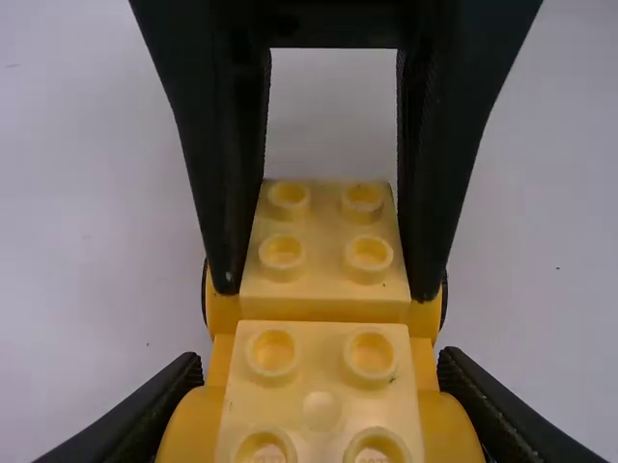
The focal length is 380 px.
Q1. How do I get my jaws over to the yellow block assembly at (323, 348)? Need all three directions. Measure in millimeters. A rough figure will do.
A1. 1 mm right, 25 mm up and 19 mm back in the gripper frame.

